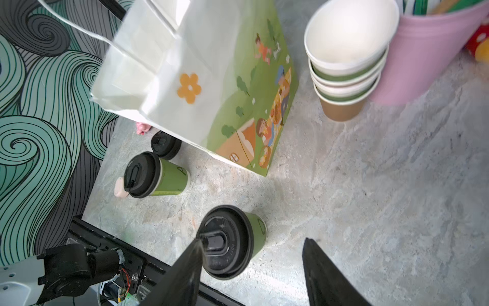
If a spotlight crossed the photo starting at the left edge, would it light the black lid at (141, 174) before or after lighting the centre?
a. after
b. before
b
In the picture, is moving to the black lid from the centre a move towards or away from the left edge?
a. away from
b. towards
b
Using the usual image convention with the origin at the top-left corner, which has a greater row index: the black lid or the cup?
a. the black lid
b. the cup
b
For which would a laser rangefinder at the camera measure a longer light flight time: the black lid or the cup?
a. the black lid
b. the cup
a
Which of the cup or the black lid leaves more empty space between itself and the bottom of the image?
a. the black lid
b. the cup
a
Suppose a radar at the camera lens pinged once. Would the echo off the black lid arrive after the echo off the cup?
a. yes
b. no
a
